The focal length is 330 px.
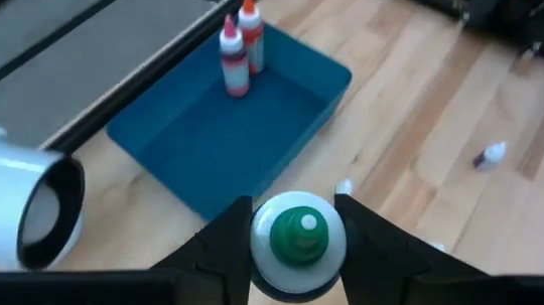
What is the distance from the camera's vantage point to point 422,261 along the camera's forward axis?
0.063 metres

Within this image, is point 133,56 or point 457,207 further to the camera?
point 133,56

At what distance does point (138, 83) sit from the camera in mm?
469

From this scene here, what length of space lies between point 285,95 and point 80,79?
1.412 meters

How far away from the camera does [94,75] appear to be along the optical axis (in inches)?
59.85

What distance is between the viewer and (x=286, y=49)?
45.4cm

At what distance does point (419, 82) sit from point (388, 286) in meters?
0.484

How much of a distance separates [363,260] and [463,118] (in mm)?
457

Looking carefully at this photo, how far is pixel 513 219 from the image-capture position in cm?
38.7

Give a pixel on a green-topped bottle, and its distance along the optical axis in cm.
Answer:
(297, 235), 7.9 cm

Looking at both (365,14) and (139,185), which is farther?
(365,14)

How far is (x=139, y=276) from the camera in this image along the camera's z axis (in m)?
0.037

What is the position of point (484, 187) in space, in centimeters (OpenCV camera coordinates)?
(26.4, 4.4, 40.7)

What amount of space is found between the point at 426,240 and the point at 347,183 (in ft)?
0.383

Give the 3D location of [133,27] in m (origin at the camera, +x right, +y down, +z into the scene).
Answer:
(-0.713, -0.642, 1.664)

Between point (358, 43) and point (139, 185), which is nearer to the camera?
point (139, 185)

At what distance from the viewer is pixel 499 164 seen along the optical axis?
0.422 metres

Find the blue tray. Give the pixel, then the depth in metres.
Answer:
[189,143], 0.439 metres

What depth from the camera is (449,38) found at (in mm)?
528
